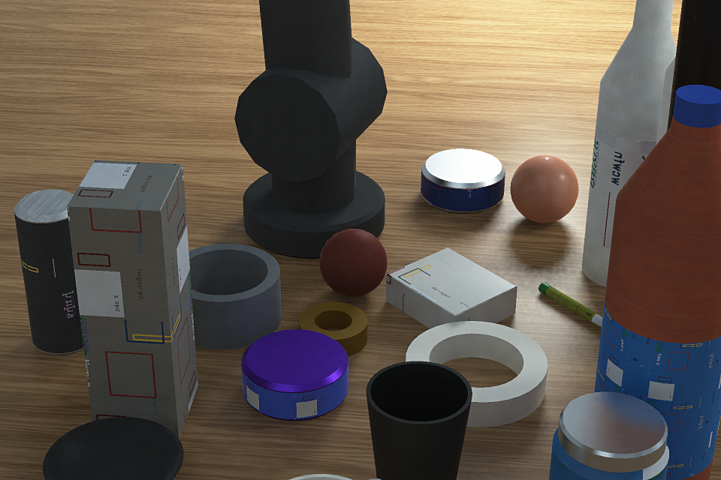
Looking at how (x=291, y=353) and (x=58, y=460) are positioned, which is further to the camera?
(x=291, y=353)

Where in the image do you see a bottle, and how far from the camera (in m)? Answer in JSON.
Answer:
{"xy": [671, 284], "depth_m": 0.846}

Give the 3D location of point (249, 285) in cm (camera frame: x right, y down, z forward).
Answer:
(-9.9, 4.1, 119.3)

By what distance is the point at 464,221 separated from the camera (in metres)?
1.325

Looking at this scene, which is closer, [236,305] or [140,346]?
[140,346]

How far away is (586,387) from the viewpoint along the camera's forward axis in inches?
42.71

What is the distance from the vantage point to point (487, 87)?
1616 millimetres

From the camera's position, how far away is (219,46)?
172.6 centimetres

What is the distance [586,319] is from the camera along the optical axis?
3.828 feet

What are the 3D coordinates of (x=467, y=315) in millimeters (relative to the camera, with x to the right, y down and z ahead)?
(91, 64, 1134)

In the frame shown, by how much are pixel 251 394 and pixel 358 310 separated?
14.6 centimetres

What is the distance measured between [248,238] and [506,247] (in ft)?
0.818

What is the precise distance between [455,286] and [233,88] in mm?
553

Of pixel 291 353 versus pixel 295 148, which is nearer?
pixel 291 353

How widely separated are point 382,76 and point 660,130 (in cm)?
30.5

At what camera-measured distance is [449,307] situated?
1.135 meters

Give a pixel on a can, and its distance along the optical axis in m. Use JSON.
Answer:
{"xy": [294, 375], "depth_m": 1.038}

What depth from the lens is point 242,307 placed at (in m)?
1.113

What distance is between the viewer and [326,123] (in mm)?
1188
